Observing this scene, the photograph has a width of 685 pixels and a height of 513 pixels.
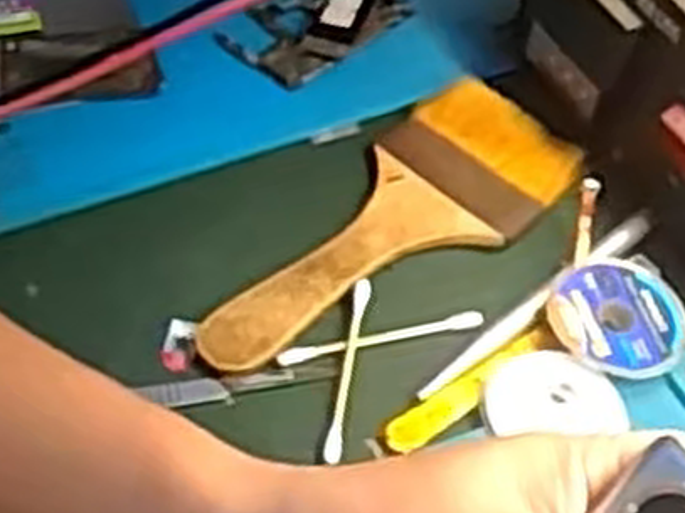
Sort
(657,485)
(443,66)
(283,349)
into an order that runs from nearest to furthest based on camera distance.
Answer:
(657,485)
(283,349)
(443,66)

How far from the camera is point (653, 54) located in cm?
45.3

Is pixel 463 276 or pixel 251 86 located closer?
pixel 463 276

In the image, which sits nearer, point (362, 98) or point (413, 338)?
point (413, 338)

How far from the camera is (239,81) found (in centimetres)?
51.2

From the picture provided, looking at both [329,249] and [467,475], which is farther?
[329,249]

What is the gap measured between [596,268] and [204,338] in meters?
0.133

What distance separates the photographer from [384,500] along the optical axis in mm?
307

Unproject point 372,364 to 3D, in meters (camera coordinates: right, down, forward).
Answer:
(0.010, 0.035, 0.439)

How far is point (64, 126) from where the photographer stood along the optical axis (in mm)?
492

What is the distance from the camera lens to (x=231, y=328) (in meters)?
0.435

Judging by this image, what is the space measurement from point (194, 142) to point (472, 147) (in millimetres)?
102

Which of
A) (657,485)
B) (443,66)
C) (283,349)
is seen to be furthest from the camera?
(443,66)

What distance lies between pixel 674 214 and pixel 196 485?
0.230 metres

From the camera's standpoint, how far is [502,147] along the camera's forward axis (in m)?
0.498

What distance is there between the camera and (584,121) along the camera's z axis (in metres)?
0.491

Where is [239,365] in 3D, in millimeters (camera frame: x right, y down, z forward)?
(-33, 35, 428)

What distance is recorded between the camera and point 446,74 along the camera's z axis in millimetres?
530

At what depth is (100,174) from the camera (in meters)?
0.476

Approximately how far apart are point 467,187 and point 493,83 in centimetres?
5.8

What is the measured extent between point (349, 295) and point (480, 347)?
0.152ft

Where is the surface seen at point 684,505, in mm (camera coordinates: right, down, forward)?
(74, 54, 302)

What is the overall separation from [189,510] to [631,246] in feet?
0.722
